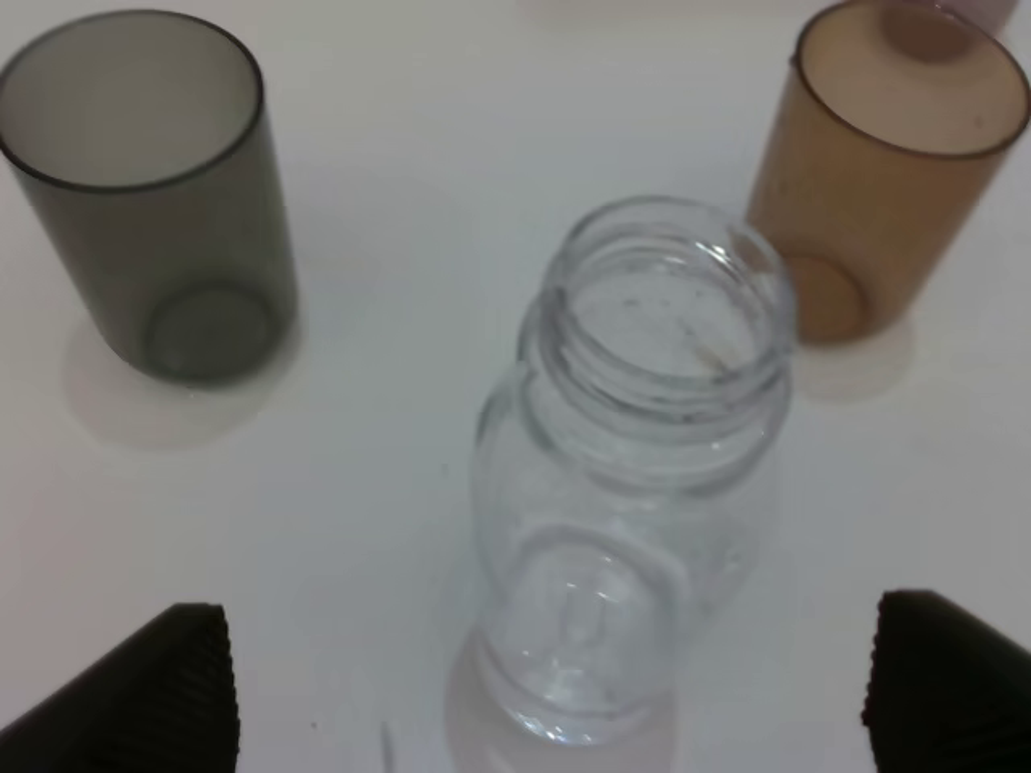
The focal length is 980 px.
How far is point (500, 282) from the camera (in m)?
0.340
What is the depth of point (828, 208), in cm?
29.7
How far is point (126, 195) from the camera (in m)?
0.241
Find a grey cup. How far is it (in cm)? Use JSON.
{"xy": [155, 194], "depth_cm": 24.2}
